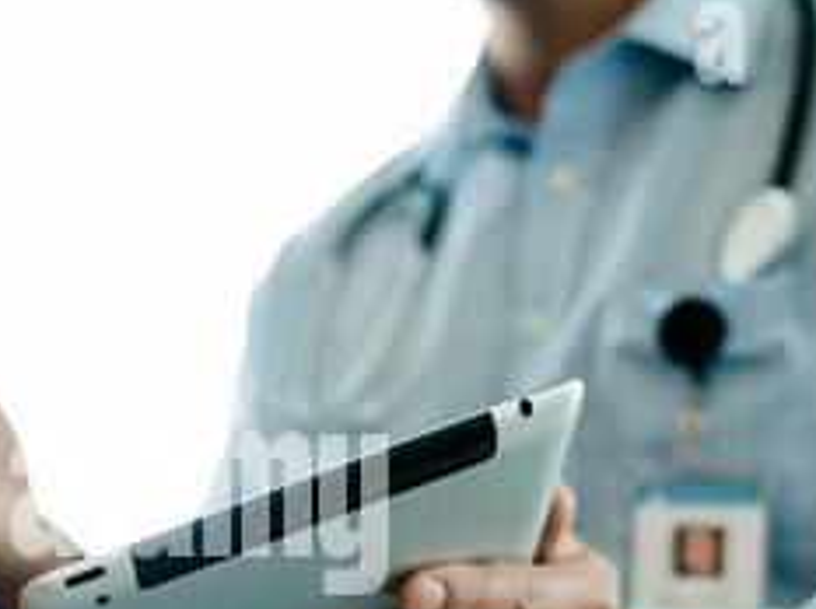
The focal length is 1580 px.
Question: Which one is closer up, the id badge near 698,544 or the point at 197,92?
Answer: The point at 197,92, by the look of it.

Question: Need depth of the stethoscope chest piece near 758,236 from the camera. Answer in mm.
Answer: 673 mm.

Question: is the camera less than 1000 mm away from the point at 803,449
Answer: Yes

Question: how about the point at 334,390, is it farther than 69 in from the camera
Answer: No

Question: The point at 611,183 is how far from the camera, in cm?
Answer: I'd say 72.2 cm.

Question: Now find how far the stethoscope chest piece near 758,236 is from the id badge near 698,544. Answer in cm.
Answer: Somewhere around 13.4 cm.

